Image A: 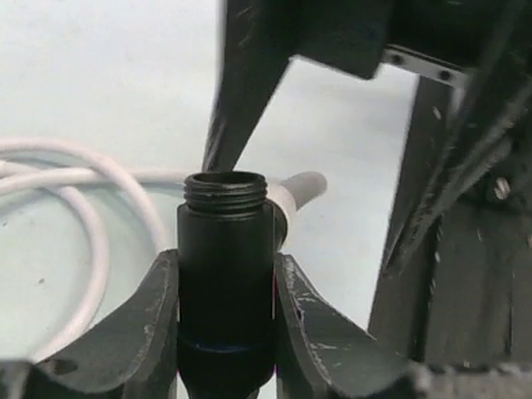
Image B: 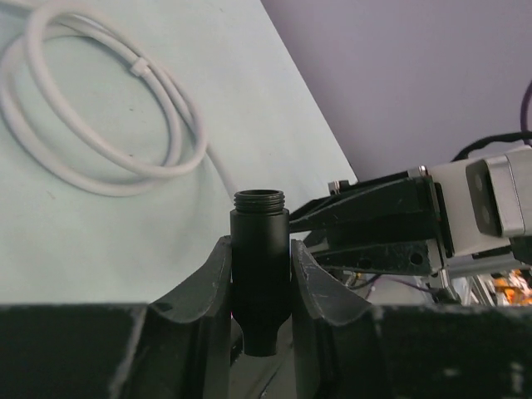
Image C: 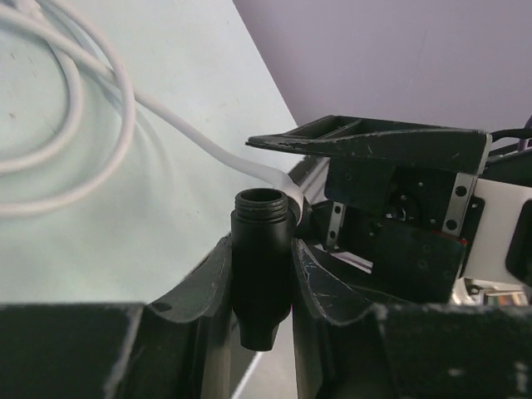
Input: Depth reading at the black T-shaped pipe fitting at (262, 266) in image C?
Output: 0.125 m.
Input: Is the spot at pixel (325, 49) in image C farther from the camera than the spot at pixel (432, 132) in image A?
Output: Yes.
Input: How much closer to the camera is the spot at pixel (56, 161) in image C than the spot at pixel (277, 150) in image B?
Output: 0.289 m.
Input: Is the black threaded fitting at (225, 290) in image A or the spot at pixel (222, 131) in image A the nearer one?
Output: The black threaded fitting at (225, 290) in image A.
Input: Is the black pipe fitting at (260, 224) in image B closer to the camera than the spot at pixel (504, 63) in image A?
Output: Yes.
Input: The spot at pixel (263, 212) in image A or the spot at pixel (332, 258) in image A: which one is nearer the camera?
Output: The spot at pixel (263, 212) in image A.
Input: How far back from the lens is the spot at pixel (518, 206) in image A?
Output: 0.488 m.
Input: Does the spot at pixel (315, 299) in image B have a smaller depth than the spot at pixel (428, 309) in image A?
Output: Yes.
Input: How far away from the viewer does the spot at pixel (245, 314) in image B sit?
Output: 0.127 m.
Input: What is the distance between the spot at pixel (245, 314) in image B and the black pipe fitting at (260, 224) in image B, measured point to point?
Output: 0.036 m.
